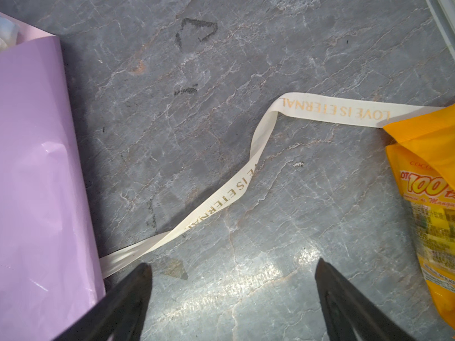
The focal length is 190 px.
[INFO] end effector to the orange snack bag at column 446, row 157 axial: 7 centimetres
[INFO] jaw tip to the long cream ribbon distance: 16 centimetres
[INFO] left-right and up-down from the tool axis to the orange snack bag: right by 17 centimetres; up by 2 centimetres
